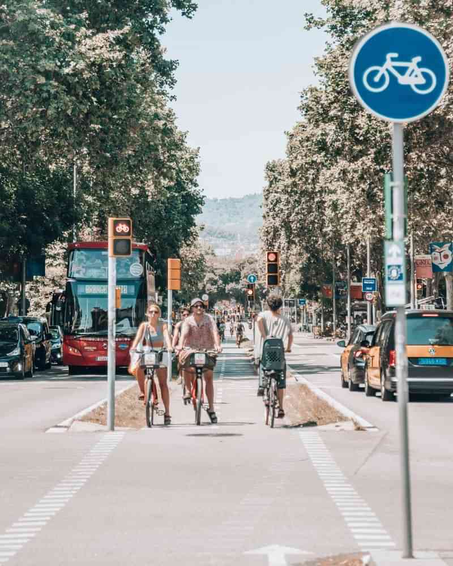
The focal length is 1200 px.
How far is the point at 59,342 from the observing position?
172ft

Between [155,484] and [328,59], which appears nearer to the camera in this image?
[155,484]

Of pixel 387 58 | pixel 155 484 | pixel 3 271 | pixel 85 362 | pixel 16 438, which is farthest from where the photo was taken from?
pixel 3 271

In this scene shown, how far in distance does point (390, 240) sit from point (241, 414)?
13.1m

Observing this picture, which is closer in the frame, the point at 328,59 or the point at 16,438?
the point at 16,438

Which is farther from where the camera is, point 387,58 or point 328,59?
point 328,59

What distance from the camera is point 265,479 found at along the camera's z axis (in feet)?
37.8

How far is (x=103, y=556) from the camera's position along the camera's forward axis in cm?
768

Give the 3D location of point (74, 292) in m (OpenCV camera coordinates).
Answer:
(-4.64, 0.30, 36.66)

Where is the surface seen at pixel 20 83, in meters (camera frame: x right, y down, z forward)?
(-5.30, -5.14, 30.92)

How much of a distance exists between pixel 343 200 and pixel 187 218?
26.5 meters

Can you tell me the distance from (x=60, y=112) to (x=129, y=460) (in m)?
19.6

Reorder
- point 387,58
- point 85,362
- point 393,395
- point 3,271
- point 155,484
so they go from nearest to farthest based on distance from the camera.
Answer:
point 387,58 → point 155,484 → point 393,395 → point 85,362 → point 3,271

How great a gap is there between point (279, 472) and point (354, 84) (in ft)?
18.4

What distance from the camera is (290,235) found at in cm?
7306

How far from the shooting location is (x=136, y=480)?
11469 millimetres

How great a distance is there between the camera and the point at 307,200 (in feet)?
225

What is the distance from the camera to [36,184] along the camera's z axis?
49.1 metres

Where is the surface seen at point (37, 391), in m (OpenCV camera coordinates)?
(-4.47, 2.56, 28.31)

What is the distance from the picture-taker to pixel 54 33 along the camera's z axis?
31.1 metres

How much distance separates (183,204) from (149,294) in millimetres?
27573

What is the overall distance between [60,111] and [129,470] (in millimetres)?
20273

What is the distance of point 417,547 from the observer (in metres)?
7.87
